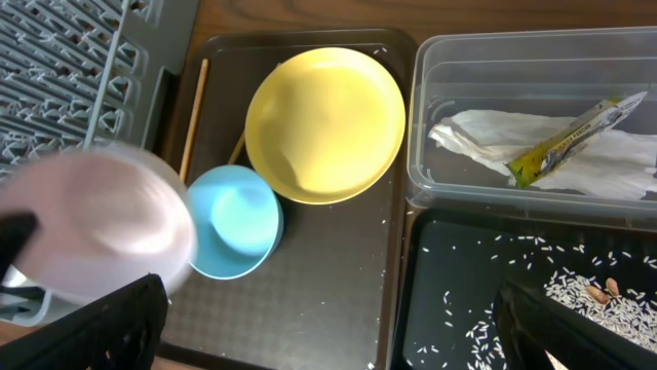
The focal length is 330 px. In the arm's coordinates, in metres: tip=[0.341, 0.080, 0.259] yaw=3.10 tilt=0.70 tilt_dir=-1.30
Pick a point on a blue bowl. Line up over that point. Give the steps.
Blue bowl: pixel (236, 207)
Going straight down, the gripper lands at: (389, 273)
Offset right in the image ≈ -0.177 m
Offset up in the image ≈ 0.074 m
Image right, in the arm's axes = (cos(yaw), sin(yaw)) = (cos(3.10), sin(3.10)) = (-0.999, 0.042)
Image up, in the arm's axes = (-sin(yaw), cos(yaw)) = (-0.042, -0.999)
Move = offset right × image right + offset up × image up = -0.177 × (-0.999, 0.042) + 0.074 × (-0.042, -0.999) = (0.174, -0.081) m
New position = tip + move = (0.341, 0.080) + (0.174, -0.081) = (0.515, -0.001) m
Distance to move = √(0.174² + (-0.081)²) = 0.192 m
Already lined up (within 0.02 m)? 0.192 ≥ 0.02, so no
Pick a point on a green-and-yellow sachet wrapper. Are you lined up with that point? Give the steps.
Green-and-yellow sachet wrapper: pixel (537, 163)
Going straight down, the gripper lands at: (389, 273)
Offset right in the image ≈ 0.137 m
Offset up in the image ≈ 0.099 m
Image right, in the arm's axes = (cos(yaw), sin(yaw)) = (cos(3.10), sin(3.10)) = (-0.999, 0.042)
Image up, in the arm's axes = (-sin(yaw), cos(yaw)) = (-0.042, -0.999)
Move = offset right × image right + offset up × image up = 0.137 × (-0.999, 0.042) + 0.099 × (-0.042, -0.999) = (-0.141, -0.093) m
New position = tip + move = (0.341, 0.080) + (-0.141, -0.093) = (0.200, -0.013) m
Distance to move = √((-0.141)² + (-0.093)²) = 0.169 m
Lined up (within 0.02 m)? 0.169 ≥ 0.02, so no
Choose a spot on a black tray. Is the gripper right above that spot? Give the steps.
Black tray: pixel (300, 317)
Going straight down, the gripper lands at: (389, 273)
Offset right in the image ≈ -0.096 m
Offset up in the image ≈ -0.047 m
Image right, in the arm's axes = (cos(yaw), sin(yaw)) = (cos(3.10), sin(3.10)) = (-0.999, 0.042)
Image up, in the arm's axes = (-sin(yaw), cos(yaw)) = (-0.042, -0.999)
Move = offset right × image right + offset up × image up = -0.096 × (-0.999, 0.042) + (-0.047) × (-0.042, -0.999) = (0.098, 0.043) m
New position = tip + move = (0.341, 0.080) + (0.098, 0.043) = (0.439, 0.123) m
Distance to move = √(0.098² + 0.043²) = 0.107 m
Lined up (within 0.02 m)? 0.107 ≥ 0.02, so no
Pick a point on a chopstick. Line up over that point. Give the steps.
Chopstick: pixel (206, 62)
Going straight down, the gripper lands at: (389, 273)
Offset right in the image ≈ -0.234 m
Offset up in the image ≈ 0.273 m
Image right, in the arm's axes = (cos(yaw), sin(yaw)) = (cos(3.10), sin(3.10)) = (-0.999, 0.042)
Image up, in the arm's axes = (-sin(yaw), cos(yaw)) = (-0.042, -0.999)
Move = offset right × image right + offset up × image up = -0.234 × (-0.999, 0.042) + 0.273 × (-0.042, -0.999) = (0.222, -0.283) m
New position = tip + move = (0.341, 0.080) + (0.222, -0.283) = (0.563, -0.203) m
Distance to move = √(0.222² + (-0.283)²) = 0.360 m
Already lined up (within 0.02 m)? 0.360 ≥ 0.02, so no
